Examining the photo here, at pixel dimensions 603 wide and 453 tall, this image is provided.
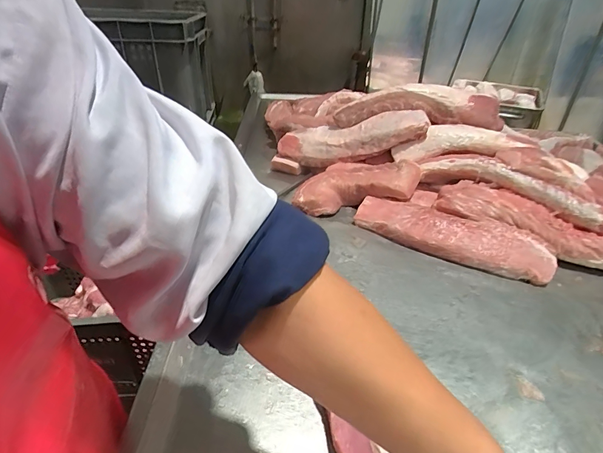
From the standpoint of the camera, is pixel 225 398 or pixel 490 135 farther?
pixel 490 135

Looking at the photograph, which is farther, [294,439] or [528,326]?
[528,326]

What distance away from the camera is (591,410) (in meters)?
0.51

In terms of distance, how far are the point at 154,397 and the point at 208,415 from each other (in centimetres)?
7.6

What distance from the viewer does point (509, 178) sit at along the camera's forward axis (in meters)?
0.87

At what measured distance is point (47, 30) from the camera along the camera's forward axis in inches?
7.32

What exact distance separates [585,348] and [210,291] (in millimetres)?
679

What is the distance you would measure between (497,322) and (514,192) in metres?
0.37

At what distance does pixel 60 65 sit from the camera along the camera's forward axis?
0.19 metres

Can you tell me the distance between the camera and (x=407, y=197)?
0.92 metres

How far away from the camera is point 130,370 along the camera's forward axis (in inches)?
31.42

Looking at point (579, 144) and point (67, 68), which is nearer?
point (67, 68)

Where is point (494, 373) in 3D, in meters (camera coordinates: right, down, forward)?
(0.296, 0.224, 0.551)

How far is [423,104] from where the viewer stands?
1.01m

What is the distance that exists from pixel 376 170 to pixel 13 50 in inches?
34.31

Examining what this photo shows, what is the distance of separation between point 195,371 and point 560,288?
2.437 ft

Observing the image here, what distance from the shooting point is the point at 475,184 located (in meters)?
0.87

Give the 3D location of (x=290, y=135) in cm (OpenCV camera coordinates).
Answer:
(-3.4, -29.1, 115.3)

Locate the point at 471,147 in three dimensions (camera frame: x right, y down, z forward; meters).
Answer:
(0.455, -0.211, 0.961)

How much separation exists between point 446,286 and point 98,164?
67.5 cm

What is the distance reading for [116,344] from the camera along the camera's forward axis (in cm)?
75.4

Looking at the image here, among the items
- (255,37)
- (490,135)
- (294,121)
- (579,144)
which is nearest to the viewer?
(490,135)

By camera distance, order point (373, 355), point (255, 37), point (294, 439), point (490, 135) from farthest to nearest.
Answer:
point (255, 37), point (490, 135), point (294, 439), point (373, 355)
